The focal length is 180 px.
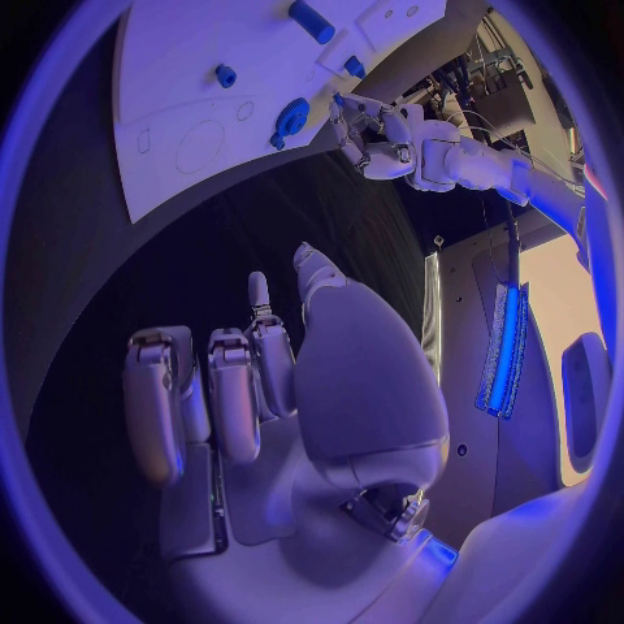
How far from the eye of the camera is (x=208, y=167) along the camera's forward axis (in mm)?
182

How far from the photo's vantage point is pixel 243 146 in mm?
202

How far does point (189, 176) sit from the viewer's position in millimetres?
165

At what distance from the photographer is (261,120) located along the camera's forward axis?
7.08 inches
